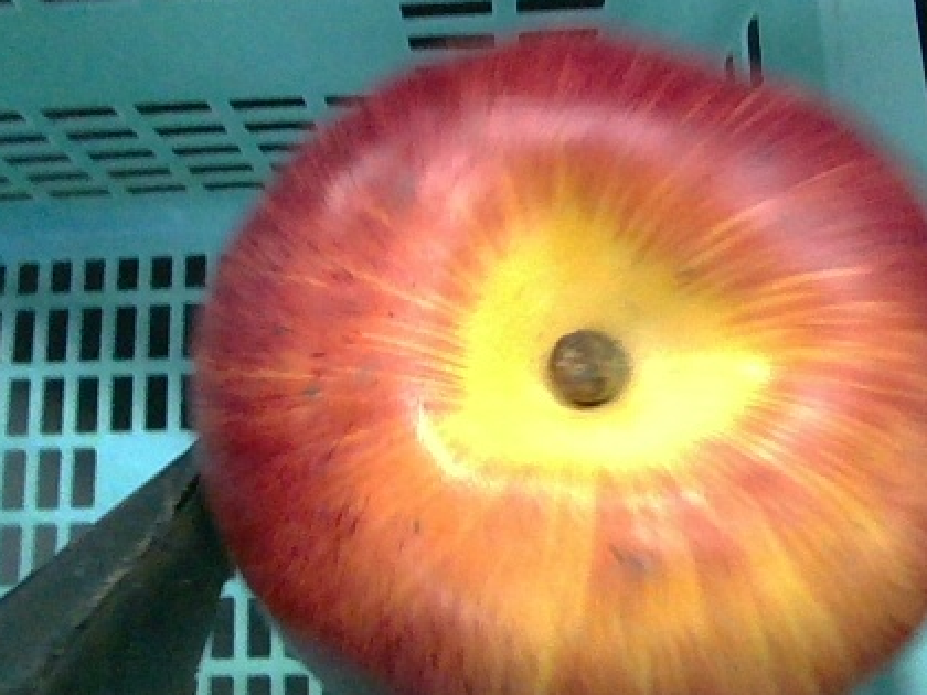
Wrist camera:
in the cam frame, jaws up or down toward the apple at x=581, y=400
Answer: up
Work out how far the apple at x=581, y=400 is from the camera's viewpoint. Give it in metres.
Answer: 0.074 metres
